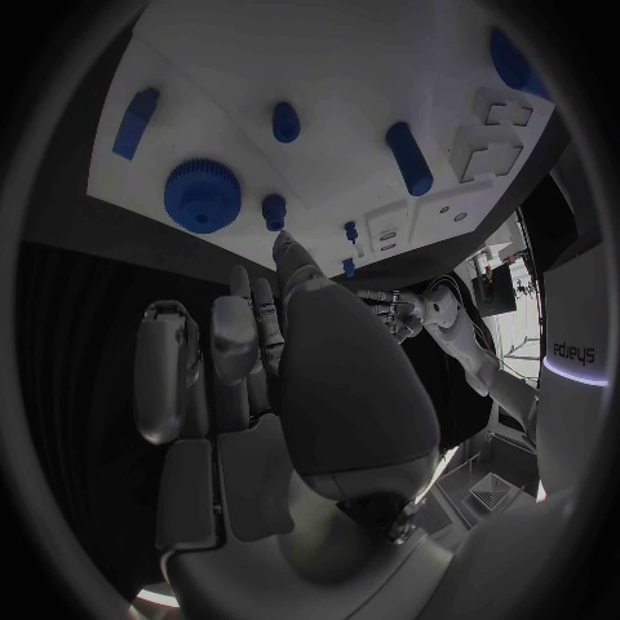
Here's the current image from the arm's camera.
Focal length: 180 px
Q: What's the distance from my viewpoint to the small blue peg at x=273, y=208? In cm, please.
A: about 13.8 centimetres
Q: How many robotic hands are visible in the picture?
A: Two robotic hands.
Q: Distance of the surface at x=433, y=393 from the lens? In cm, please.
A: about 98.9 centimetres
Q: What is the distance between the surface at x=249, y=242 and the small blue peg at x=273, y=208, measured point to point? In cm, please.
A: about 7.0 centimetres
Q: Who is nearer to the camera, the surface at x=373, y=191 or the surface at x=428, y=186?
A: the surface at x=428, y=186
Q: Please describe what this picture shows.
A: A robotic hand reaches towards a light-coloured work surface holding several blue parts, including a large toothed gear, while another robotic arm and hand are visible on the right.
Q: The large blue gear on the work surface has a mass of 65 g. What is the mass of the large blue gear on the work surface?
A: The large blue gear has a mass of 65 g.
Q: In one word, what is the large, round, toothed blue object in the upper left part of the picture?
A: Gear.
